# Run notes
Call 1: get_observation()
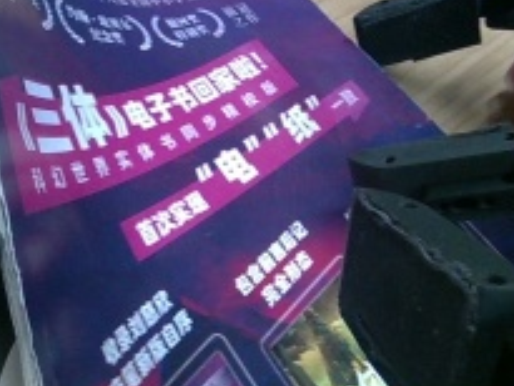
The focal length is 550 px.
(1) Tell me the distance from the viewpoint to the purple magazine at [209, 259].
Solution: 0.140 m
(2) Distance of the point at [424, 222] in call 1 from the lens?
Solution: 0.093 m
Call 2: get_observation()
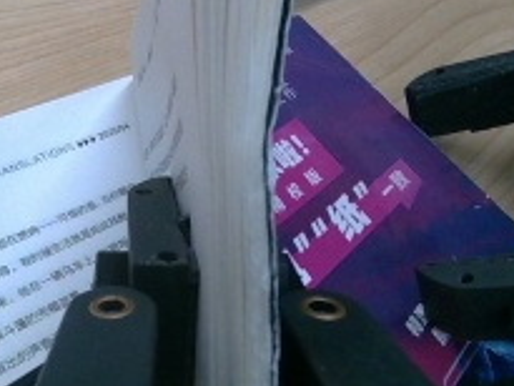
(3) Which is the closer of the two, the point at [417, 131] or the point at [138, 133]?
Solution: The point at [138, 133]
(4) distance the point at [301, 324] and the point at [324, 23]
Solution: 0.184 m
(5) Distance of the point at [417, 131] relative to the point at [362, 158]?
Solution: 0.029 m
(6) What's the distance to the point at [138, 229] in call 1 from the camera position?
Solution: 0.137 m
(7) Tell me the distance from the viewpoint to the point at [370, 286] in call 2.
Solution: 0.155 m
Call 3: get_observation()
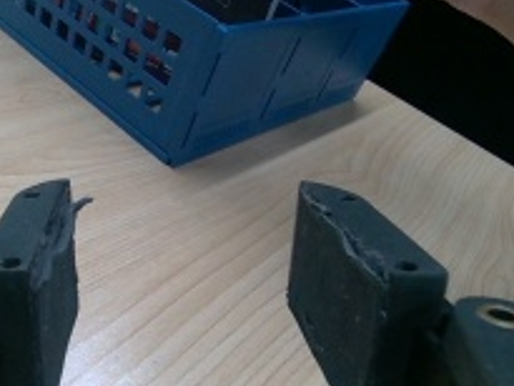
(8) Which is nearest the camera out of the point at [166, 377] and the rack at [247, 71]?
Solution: The point at [166, 377]
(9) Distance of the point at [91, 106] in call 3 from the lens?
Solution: 0.344 m
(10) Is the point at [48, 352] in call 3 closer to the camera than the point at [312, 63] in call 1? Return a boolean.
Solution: True
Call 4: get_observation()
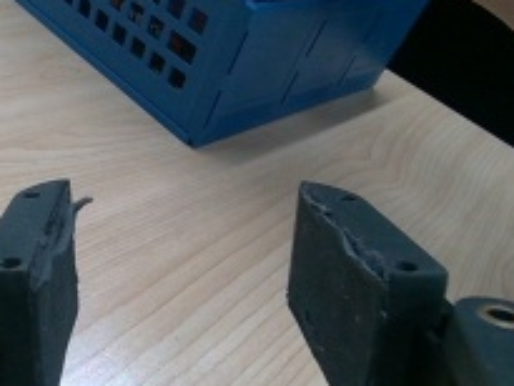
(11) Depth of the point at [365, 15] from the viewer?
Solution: 0.392 m
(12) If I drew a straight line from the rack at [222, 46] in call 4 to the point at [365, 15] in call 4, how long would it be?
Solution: 0.137 m
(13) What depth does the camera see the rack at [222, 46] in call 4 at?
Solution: 0.294 m
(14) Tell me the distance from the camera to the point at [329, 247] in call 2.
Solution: 0.158 m
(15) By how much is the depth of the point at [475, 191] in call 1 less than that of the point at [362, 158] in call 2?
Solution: 0.034 m
